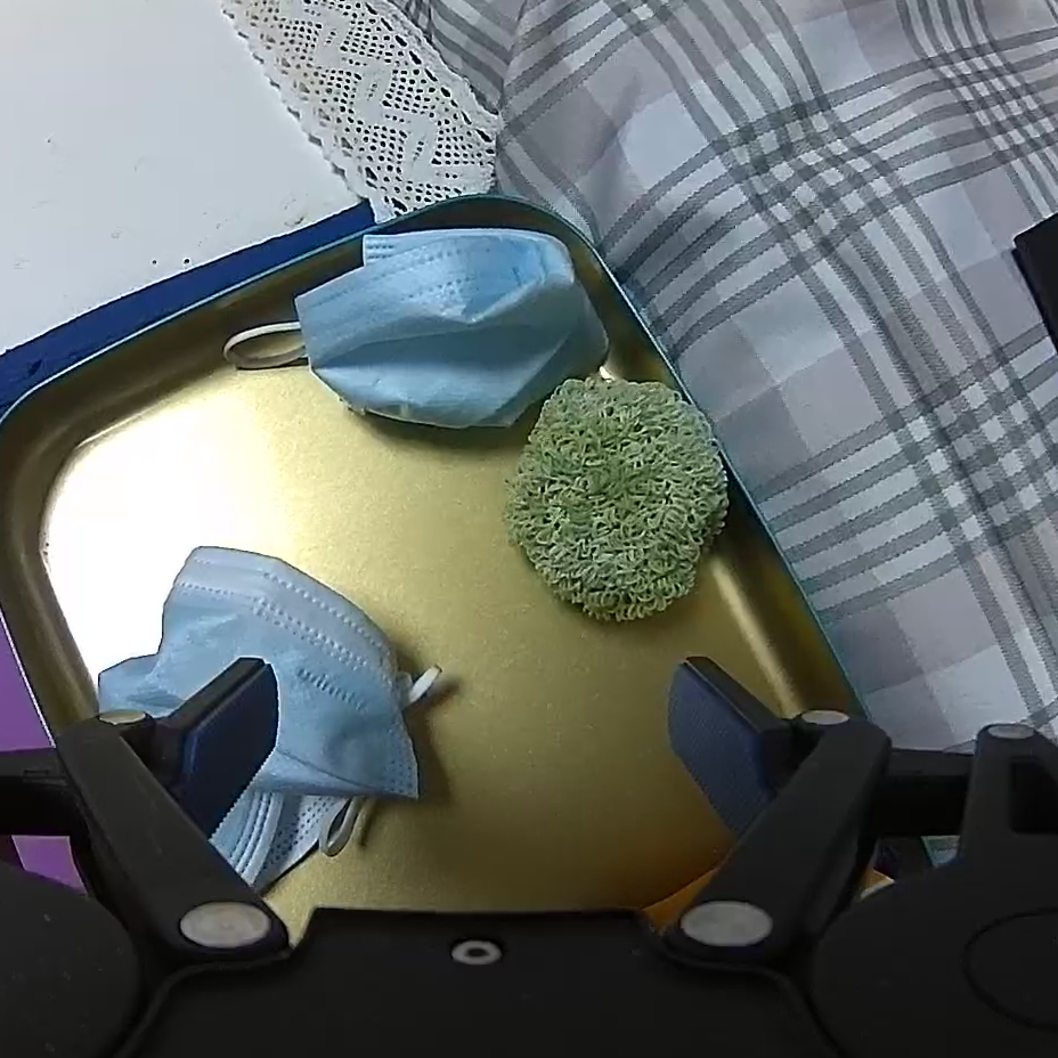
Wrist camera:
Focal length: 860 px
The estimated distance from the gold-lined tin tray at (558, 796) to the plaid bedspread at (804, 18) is 9.8 in.
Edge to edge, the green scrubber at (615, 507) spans 2.1 in.
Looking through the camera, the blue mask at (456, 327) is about 8.4 in away.
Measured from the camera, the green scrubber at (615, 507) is 8.4 in away.
